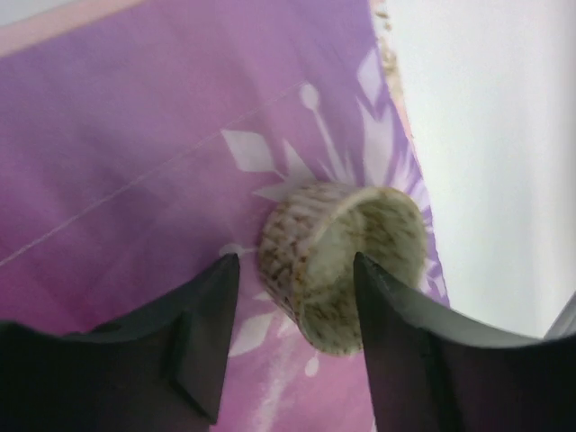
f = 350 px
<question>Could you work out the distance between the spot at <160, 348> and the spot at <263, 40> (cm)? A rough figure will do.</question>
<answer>12 centimetres</answer>
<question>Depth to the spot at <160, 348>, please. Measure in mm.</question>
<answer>67 millimetres</answer>
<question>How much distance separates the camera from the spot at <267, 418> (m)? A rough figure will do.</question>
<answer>0.18 metres</answer>
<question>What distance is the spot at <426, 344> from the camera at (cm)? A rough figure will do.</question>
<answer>6 centimetres</answer>
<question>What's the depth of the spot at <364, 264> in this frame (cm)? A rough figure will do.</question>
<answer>13 centimetres</answer>
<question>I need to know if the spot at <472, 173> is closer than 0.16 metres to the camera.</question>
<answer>no</answer>
